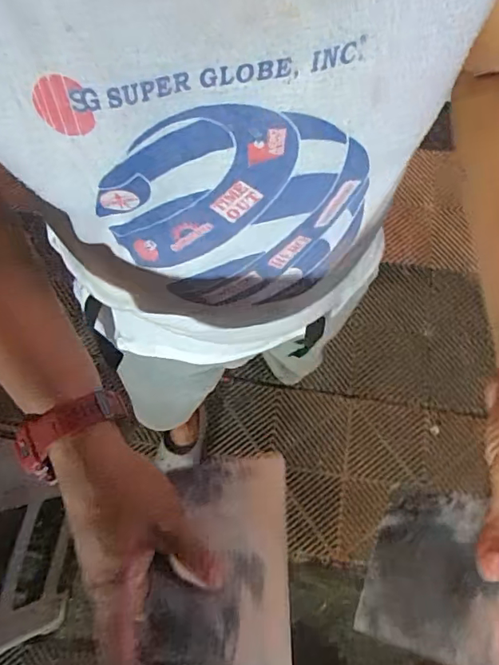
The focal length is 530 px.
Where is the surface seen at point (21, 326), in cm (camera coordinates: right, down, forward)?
(-16.2, -0.5, 37.1)

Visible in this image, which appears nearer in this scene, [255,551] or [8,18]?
[8,18]

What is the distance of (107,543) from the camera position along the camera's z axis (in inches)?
13.42

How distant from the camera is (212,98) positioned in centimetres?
23.8

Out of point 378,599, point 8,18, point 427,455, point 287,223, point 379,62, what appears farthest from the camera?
point 427,455

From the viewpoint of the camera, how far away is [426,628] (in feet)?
1.176

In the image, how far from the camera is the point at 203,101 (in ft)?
0.782

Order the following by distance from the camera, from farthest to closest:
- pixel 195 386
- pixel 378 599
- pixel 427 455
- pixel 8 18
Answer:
pixel 427 455, pixel 195 386, pixel 378 599, pixel 8 18

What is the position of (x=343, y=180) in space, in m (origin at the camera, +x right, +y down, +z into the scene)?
(0.056, -0.091, 0.307)

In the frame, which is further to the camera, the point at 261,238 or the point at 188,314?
the point at 188,314

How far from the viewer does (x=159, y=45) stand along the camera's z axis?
0.209 metres

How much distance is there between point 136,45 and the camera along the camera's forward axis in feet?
0.682

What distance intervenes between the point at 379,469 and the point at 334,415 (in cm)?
17.5

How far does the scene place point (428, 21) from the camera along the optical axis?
229 millimetres

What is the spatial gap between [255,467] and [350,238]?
7.50 inches

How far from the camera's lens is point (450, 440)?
54.34 inches

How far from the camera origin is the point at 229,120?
9.84 inches

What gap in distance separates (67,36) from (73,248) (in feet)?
0.857

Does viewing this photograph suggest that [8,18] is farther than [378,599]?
No

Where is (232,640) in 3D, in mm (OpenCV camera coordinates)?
(-11, 202, 368)

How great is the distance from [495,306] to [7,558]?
103.0 cm

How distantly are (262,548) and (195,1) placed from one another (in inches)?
13.79

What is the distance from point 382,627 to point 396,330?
46.67 inches
